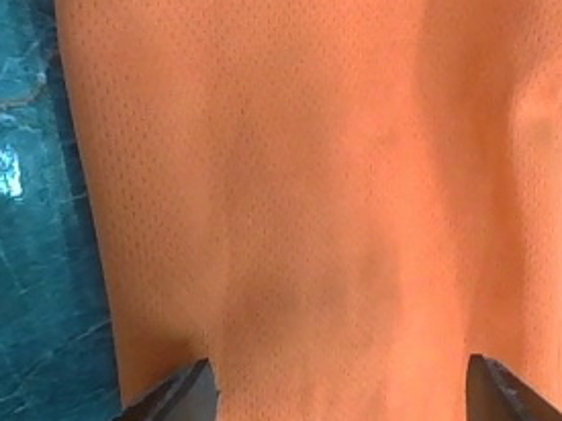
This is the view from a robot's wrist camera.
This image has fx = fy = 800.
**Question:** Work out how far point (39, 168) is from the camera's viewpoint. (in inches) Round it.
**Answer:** I'd estimate 5 inches.

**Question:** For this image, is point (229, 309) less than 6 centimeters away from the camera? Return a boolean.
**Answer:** false

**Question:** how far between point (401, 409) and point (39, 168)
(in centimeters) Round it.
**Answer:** About 10 centimeters, straight-line.

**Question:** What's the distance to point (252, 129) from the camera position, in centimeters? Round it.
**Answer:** Its depth is about 14 centimeters.

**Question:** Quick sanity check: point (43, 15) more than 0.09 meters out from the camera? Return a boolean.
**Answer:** true

